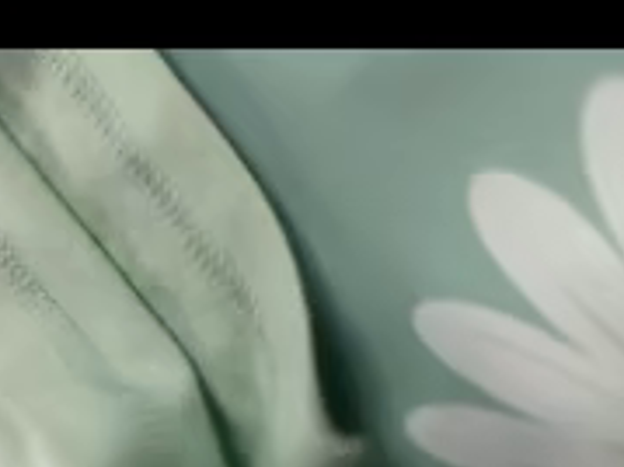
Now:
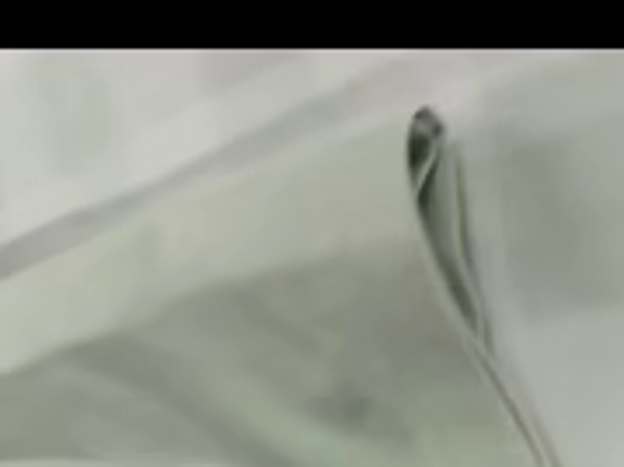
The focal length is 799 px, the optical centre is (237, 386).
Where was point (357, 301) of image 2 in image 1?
out of view
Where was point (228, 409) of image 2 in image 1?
out of view
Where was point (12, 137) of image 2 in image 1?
out of view
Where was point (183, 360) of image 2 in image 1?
out of view
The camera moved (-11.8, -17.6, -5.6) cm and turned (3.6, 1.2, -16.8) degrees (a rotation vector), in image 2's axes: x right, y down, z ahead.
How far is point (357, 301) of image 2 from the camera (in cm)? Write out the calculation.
Match in image 1: out of view, so can't triangulate
Depth by eye ≈ 20.7 cm
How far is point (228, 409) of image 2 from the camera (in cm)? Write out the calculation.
Match in image 1: out of view, so can't triangulate
Depth by eye ≈ 23.9 cm
